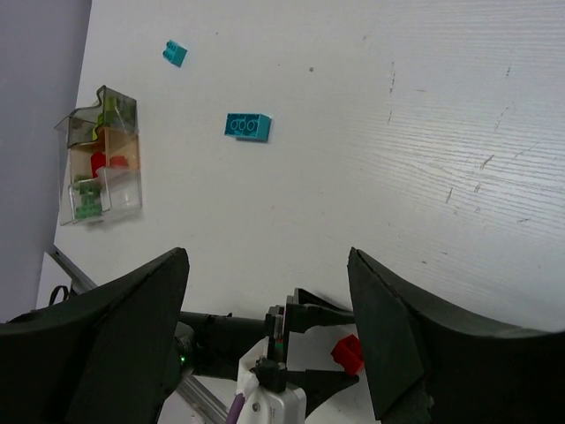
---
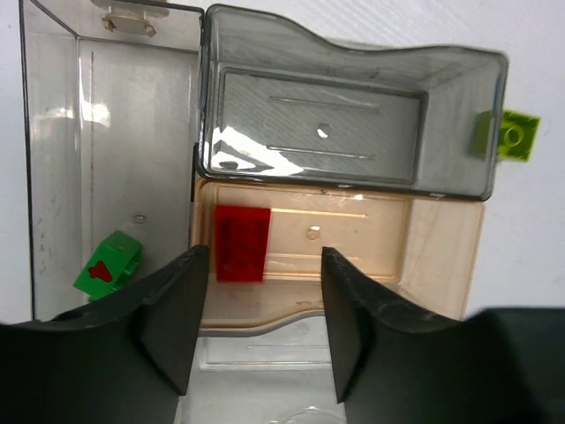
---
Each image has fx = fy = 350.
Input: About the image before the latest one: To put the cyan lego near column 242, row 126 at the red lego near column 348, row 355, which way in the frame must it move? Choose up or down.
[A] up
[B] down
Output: [B]
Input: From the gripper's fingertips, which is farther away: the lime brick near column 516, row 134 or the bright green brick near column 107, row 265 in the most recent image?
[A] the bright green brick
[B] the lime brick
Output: [B]
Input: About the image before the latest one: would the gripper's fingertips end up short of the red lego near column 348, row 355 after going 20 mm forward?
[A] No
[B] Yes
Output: [B]
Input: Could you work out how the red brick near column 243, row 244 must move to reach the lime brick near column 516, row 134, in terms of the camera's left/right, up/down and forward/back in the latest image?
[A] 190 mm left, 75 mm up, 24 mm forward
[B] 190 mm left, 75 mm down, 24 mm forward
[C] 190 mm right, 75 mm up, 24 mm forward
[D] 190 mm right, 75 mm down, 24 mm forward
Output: [C]
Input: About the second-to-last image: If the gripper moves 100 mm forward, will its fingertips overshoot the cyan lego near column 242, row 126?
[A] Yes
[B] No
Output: [B]
